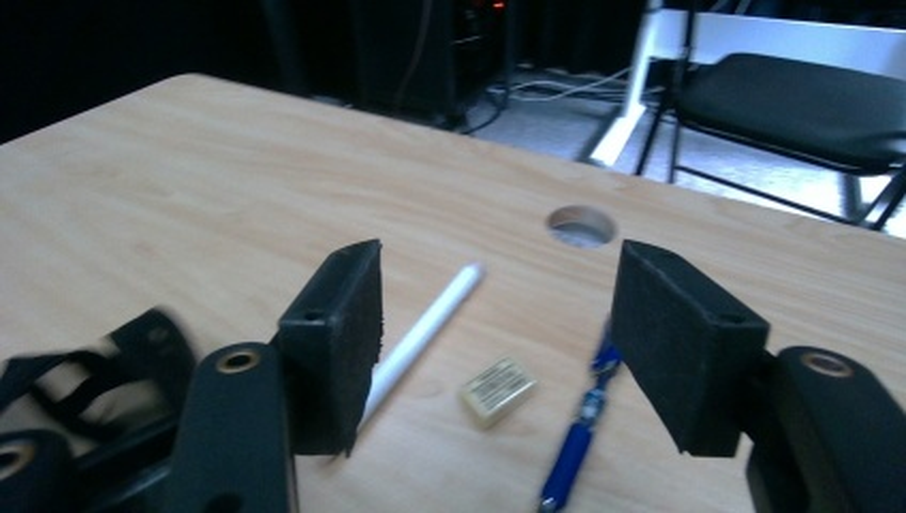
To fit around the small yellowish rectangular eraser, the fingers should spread twenty-two millimetres.
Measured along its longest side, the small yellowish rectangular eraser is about thirty-four millimetres.
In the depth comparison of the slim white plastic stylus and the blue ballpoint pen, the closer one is the blue ballpoint pen.
